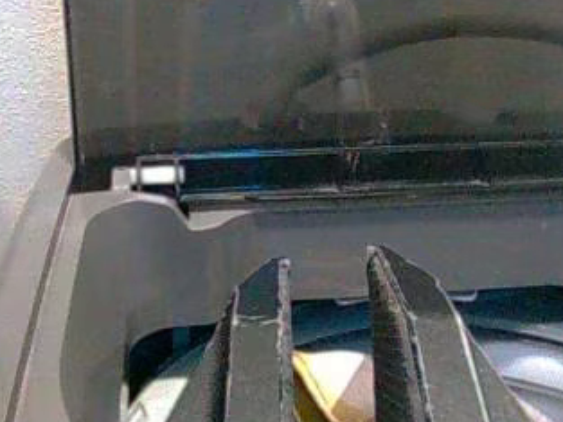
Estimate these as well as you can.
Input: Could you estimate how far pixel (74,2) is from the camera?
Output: Maybe 41.5 centimetres.
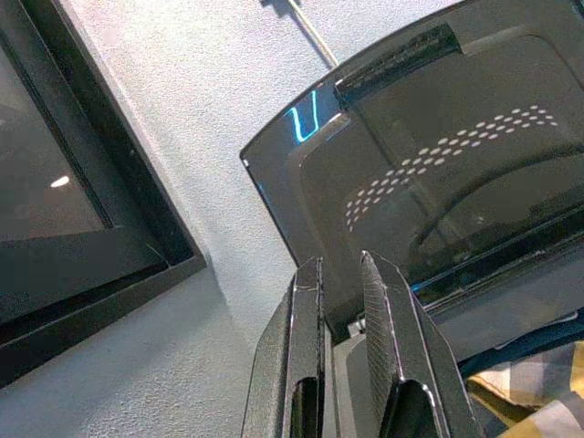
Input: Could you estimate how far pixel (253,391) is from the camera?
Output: Maybe 7.0 centimetres.
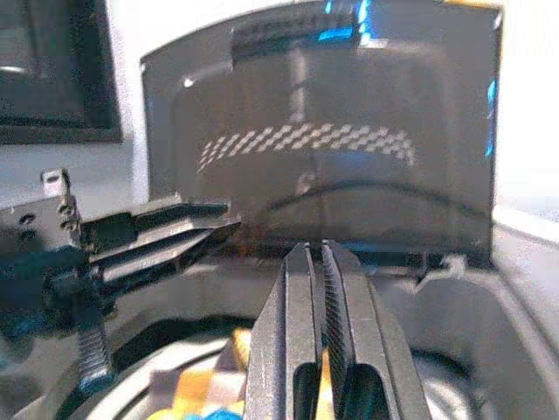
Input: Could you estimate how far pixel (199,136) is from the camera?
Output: Maybe 47.1 centimetres.
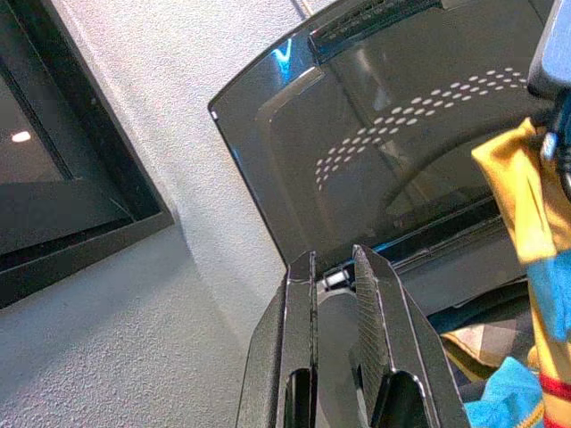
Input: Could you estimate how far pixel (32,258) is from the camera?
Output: Maybe 34.1 centimetres.
